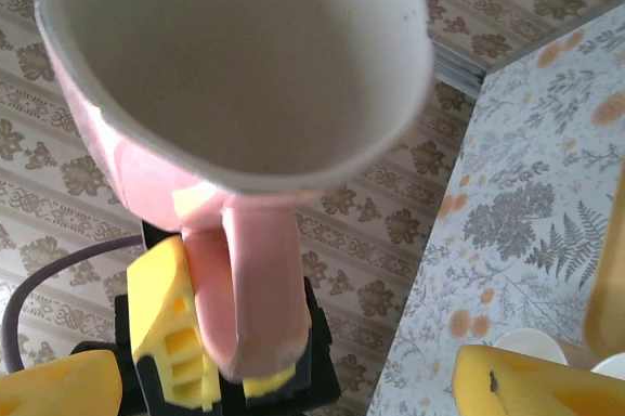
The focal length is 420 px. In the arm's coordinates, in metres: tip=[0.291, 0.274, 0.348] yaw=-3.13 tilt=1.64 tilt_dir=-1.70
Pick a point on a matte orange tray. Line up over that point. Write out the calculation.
Matte orange tray: pixel (604, 321)
Going straight down, the gripper lands: right of the picture
Offset right in the picture ≈ -0.001 m
Offset up in the picture ≈ 0.245 m
Picture right, in the arm's axes = (cos(yaw), sin(yaw)) = (cos(-3.13), sin(-3.13)) = (-1.000, -0.012)
Picture up, in the arm's axes = (-sin(yaw), cos(yaw)) = (0.012, -1.000)
Move = offset right × picture right + offset up × picture up = -0.001 × (-1.000, -0.012) + 0.245 × (0.012, -1.000) = (0.004, -0.245) m
New position = tip + move = (0.291, 0.274) + (0.004, -0.245) = (0.295, 0.029) m
Length of the move = √(0.004² + (-0.245)²) = 0.245 m
Lined up already (within 0.02 m)? 0.245 ≥ 0.02, so no
